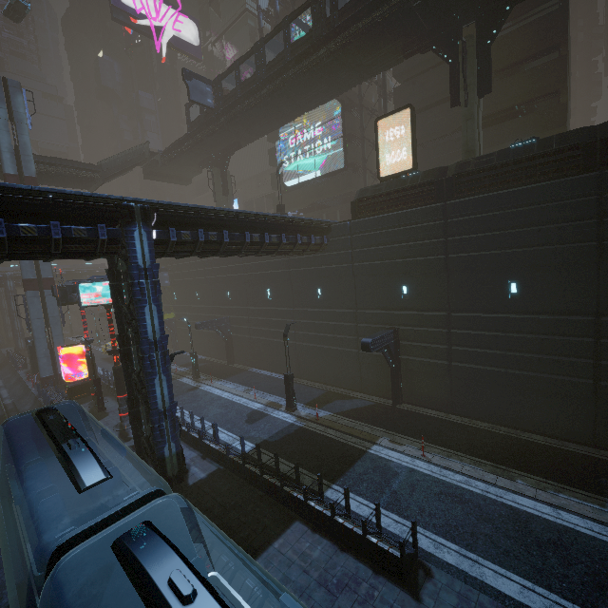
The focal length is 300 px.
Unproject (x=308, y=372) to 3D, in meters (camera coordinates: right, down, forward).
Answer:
(0.35, 5.64, 24.91)

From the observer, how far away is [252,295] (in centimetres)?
2836

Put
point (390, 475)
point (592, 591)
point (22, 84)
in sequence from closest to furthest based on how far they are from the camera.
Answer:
point (592, 591), point (390, 475), point (22, 84)

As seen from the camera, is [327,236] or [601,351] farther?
[327,236]

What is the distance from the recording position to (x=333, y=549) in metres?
9.73

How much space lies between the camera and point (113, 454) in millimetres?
14961

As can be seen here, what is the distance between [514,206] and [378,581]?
1577 centimetres

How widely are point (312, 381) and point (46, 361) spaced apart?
24.6m

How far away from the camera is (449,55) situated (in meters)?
18.5

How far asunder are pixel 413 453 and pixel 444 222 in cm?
1185

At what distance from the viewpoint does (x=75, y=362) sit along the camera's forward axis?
37562 millimetres

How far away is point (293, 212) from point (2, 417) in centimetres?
3477

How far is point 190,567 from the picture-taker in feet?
13.3

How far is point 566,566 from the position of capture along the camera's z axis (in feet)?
28.3

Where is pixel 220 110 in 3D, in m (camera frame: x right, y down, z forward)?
(-7.59, -17.66, 27.77)

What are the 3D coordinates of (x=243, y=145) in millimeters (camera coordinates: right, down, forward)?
(-6691, -17544, 33719)

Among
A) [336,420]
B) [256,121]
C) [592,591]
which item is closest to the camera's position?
[592,591]

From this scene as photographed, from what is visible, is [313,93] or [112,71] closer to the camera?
[313,93]

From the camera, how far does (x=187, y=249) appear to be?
14.0 m

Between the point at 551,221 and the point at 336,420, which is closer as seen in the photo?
the point at 551,221

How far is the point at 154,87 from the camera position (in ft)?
209

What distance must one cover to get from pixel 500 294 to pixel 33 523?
812 inches

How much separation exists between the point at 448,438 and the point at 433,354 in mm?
4518
